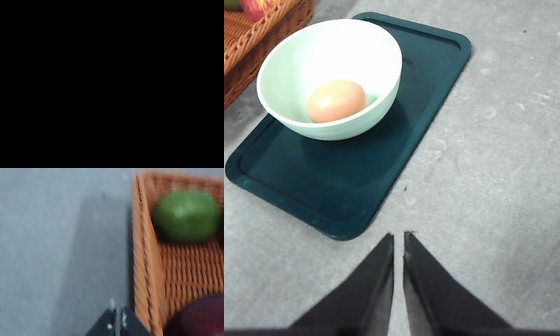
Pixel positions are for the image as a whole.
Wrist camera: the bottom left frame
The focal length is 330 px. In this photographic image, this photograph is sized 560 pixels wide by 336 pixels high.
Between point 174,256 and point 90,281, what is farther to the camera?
point 174,256

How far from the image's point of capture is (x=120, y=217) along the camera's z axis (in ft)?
1.39

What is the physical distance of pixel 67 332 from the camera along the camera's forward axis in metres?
0.26

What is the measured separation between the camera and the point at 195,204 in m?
0.34

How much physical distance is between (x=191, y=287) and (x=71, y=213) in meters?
0.18

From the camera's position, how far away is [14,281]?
30.2cm

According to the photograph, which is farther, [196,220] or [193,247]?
[193,247]

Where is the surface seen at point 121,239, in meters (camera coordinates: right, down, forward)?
(0.011, -0.014, 0.379)

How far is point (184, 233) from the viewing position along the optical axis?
338 millimetres

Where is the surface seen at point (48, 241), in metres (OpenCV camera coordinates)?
(-0.069, -0.012, 0.360)

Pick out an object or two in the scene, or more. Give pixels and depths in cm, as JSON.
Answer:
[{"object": "green fruit", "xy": [187, 216], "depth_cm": 33.3}]

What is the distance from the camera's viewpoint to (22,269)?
0.32m

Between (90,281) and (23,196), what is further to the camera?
(23,196)

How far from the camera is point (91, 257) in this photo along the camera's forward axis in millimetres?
345

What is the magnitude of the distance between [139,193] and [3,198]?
0.19 metres

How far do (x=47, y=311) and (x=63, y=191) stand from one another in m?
0.23

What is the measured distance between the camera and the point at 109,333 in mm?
105

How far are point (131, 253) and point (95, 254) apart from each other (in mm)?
40
